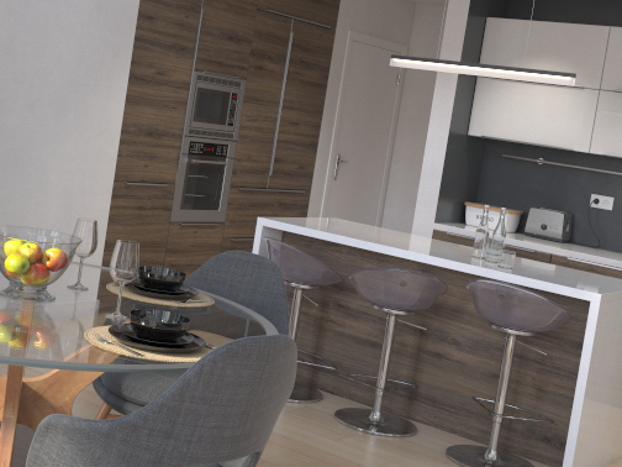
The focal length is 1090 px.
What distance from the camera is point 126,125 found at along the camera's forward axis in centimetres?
660

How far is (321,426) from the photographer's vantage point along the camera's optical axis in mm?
5196

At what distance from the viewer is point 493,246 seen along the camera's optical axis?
5418 millimetres

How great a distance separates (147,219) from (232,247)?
3.24ft

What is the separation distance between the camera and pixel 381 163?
9353mm

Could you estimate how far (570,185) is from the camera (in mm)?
7420

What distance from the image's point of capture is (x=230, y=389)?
2.57 metres

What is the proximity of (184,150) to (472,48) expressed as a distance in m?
2.01

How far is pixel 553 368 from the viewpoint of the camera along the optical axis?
5204 mm

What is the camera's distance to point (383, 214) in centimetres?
953

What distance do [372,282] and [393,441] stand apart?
2.41 ft

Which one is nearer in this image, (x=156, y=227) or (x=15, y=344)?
(x=15, y=344)

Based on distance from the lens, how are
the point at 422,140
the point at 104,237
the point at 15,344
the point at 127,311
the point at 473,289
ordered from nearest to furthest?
the point at 15,344
the point at 127,311
the point at 473,289
the point at 104,237
the point at 422,140

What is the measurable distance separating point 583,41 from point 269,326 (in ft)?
14.4

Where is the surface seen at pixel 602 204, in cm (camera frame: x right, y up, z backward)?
(188, 20, -730)

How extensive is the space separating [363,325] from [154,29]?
2.31 meters

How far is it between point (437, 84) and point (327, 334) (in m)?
2.20

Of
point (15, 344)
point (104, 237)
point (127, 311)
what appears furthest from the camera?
point (104, 237)

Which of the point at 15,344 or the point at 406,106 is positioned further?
the point at 406,106

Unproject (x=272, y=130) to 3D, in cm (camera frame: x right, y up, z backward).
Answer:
(-28, 75, -790)

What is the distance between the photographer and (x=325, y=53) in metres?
8.30

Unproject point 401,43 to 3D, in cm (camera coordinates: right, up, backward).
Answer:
(76, 160, -925)

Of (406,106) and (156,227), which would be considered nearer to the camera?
(156,227)
